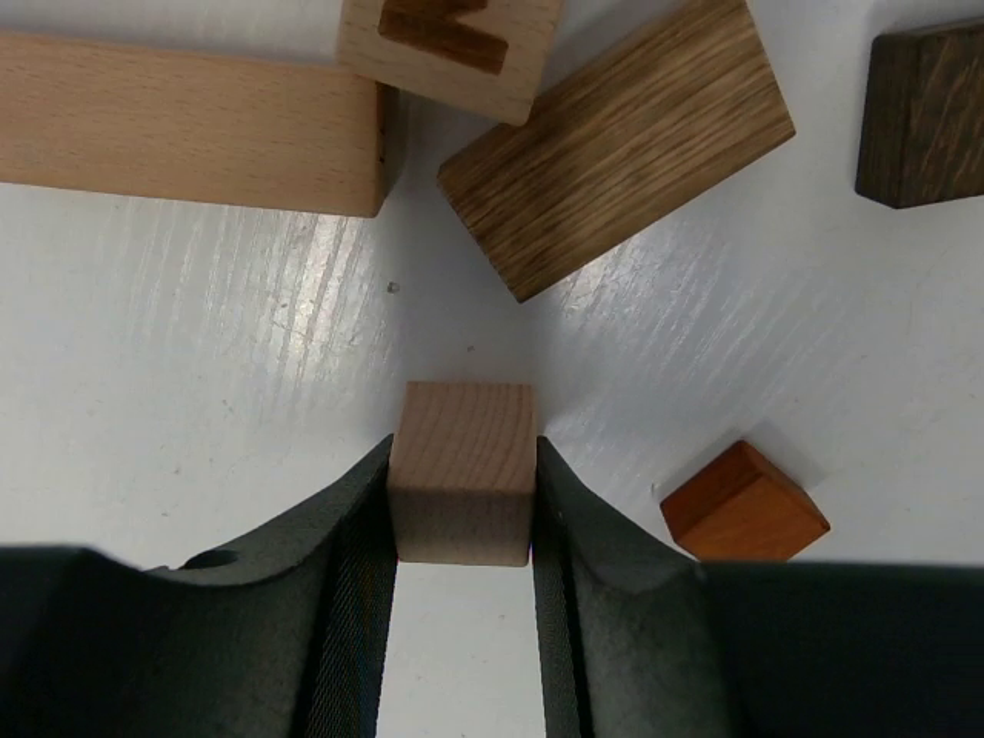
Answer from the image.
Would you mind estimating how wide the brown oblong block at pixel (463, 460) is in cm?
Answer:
2.9 cm.
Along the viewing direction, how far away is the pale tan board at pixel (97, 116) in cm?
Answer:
10.1 cm.
